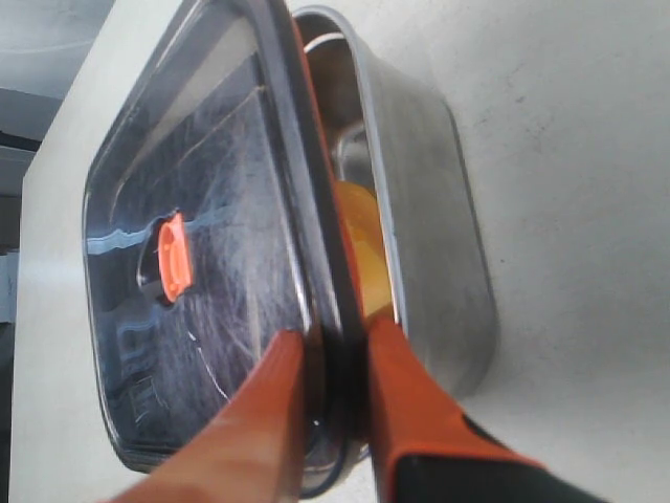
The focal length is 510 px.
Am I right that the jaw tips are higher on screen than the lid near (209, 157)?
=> no
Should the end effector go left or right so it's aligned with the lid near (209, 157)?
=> left
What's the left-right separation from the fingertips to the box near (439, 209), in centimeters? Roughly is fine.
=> 3 to the right
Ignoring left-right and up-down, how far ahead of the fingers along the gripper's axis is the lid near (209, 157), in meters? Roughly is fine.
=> 0.07
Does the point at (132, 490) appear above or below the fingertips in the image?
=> below
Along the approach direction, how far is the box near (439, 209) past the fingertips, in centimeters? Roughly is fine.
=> 6
